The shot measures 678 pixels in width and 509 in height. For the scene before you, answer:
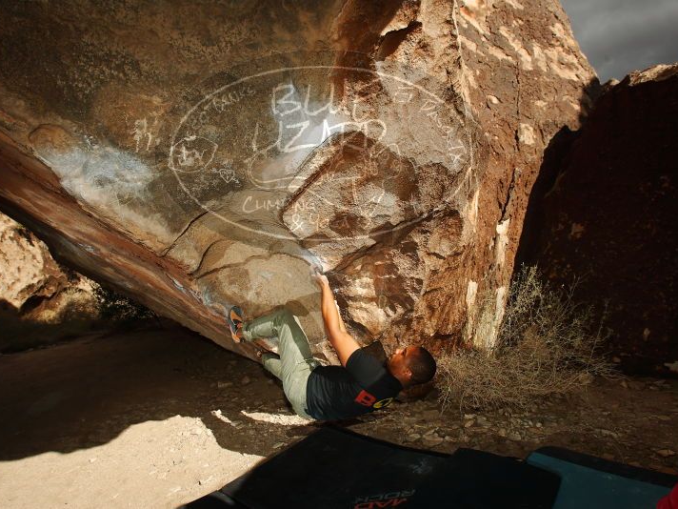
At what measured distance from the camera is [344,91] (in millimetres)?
2218

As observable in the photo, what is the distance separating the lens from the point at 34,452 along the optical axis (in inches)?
109

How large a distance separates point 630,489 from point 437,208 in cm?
156

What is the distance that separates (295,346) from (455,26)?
6.70ft

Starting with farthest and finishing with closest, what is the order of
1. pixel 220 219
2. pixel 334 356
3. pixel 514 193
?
pixel 514 193 → pixel 334 356 → pixel 220 219

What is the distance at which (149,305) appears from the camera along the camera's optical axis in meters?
4.06

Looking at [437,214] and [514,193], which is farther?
[514,193]

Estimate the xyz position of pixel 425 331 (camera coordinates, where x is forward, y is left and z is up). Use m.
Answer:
(2.83, -0.58, -0.51)

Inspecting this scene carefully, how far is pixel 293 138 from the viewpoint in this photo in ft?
7.34

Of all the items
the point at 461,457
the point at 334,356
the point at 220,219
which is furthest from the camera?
the point at 334,356

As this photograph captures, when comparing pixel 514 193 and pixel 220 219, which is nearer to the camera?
pixel 220 219

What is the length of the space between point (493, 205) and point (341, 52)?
5.92 ft

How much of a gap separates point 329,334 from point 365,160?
1.01m

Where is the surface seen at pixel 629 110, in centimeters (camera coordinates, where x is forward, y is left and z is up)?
(342, -231, 115)

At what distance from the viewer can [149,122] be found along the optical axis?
2022 millimetres

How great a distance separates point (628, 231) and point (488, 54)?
177 centimetres

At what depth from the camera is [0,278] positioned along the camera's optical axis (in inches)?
267

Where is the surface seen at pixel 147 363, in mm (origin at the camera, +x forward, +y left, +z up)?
(4349, 2031, -1153)

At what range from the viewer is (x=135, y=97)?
6.47 feet

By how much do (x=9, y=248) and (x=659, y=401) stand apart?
29.4ft

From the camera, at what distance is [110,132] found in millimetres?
1974

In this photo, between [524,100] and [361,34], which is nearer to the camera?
[361,34]

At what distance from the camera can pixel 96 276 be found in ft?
14.3
